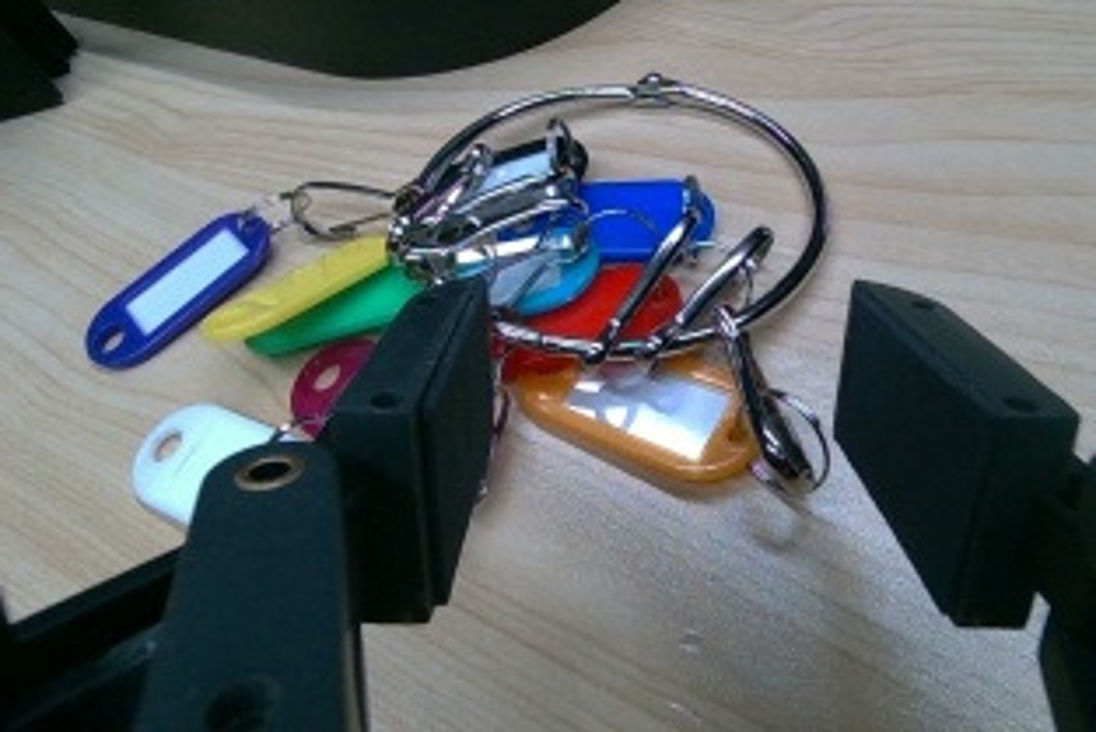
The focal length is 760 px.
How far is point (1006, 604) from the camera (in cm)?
7.5
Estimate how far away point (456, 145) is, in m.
0.178
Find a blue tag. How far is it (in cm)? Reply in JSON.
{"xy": [215, 260], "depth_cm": 17.5}
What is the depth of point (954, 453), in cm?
7.5
